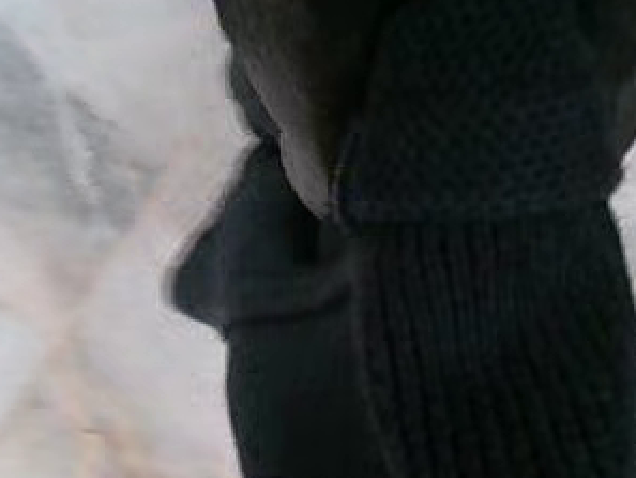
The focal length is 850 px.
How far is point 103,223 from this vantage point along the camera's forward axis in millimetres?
838

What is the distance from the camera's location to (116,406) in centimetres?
87.1

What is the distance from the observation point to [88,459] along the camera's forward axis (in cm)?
87.9

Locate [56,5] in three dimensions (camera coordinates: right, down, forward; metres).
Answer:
(-0.234, -0.208, 0.806)

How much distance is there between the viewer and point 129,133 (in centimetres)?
82.3

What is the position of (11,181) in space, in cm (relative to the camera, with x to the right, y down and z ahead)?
(-28.7, -5.2, 83.1)

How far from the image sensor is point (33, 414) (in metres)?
0.871

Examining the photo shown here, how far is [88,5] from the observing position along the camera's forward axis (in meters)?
0.806

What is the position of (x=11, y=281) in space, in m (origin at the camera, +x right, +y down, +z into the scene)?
(-0.297, 0.043, 0.848)

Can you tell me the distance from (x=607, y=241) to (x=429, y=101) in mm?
16

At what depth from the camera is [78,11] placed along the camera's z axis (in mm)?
806

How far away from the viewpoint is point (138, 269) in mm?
845

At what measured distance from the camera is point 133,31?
809 mm
